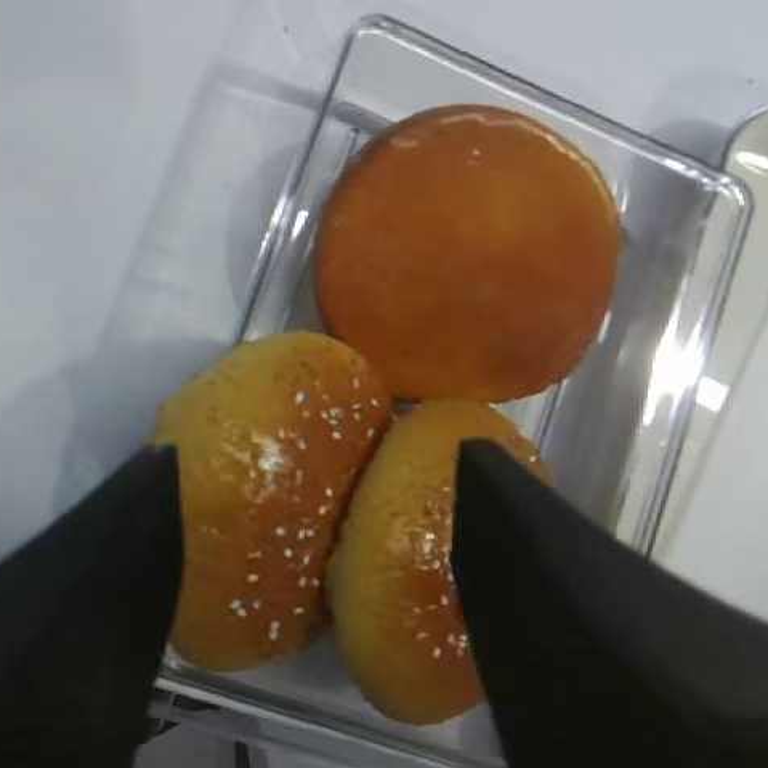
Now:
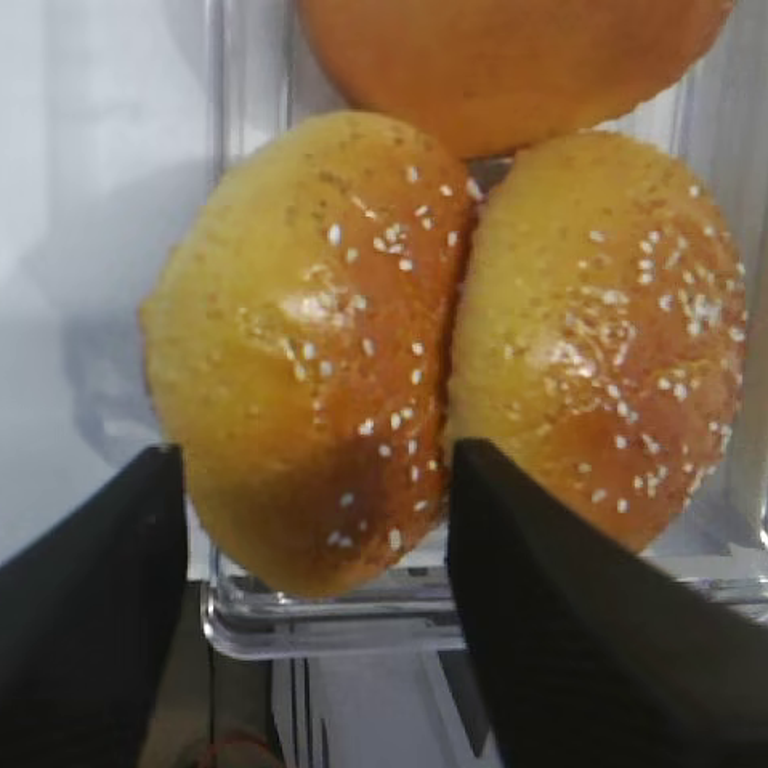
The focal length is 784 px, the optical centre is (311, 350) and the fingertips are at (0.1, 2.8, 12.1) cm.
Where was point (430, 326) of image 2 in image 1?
[341, 482]
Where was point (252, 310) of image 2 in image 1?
[235, 424]
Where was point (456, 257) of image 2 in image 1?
[369, 445]
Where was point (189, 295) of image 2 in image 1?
[199, 403]
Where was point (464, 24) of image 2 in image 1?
[412, 310]
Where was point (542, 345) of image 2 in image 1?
[408, 514]
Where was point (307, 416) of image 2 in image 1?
[246, 505]
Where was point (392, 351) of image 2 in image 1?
[312, 485]
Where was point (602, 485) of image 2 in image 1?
[425, 629]
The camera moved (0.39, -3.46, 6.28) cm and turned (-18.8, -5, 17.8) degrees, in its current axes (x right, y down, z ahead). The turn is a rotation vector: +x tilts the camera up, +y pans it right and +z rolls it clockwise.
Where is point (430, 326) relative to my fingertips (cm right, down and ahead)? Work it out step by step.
In image 1: (341, 482)
Lens distortion: small
With the camera's turn undone = (341, 482) rotated by (18.8, 5, -17.8) degrees = (409, 200)
Parallax in y = 200 - 326 = -126 px
Pixels from centre = 200 - 350 = -150 px
Depth = (focal length · move down - pixels from centre · move ahead) / parallax = (784 · (-3.46) - (-150) · 6.28) / (-126) = (-2712.64 - (-942)) / (-126) = -1770.64 / (-126) = 14.1 cm
Right of the camera = (x - centre x) · depth / focal length = (430 - 311) · 14.1 / 784 = 2.1 cm
Down from the camera = (y - centre y) · depth / focal length = (326 - 350) · 14.1 / 784 = -0.4 cm
From the fingertips = (right, down, depth) - fingertips = (2.1, -0.4, 14.1) - (0.1, 2.8, 12.1) = (2.0, -3.2, 2.0) cm
Would the fingertips close on that exact spot? no
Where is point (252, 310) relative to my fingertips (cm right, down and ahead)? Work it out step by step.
In image 1: (235, 424)
Lens distortion: small
With the camera's turn undone = (235, 424) rotated by (18.8, 5, -17.8) degrees = (289, 177)
Parallax in y = 177 - 310 = -133 px
Pixels from centre = 177 - 350 = -173 px
Depth = (focal length · move down - pixels from centre · move ahead) / parallax = (784 · (-3.46) - (-173) · 6.28) / (-133) = (-2712.64 - (-1086.44)) / (-133) = -1626.2 / (-133) = 12.2 cm
Right of the camera = (x - centre x) · depth / focal length = (252 - 311) · 12.2 / 784 = -0.9 cm
Down from the camera = (y - centre y) · depth / focal length = (310 - 350) · 12.2 / 784 = -0.6 cm
From the fingertips = (right, down, depth) - fingertips = (-0.9, -0.6, 12.2) - (0.1, 2.8, 12.1) = (-1.0, -3.4, 0.1) cm
Would the fingertips close on that exact spot? no
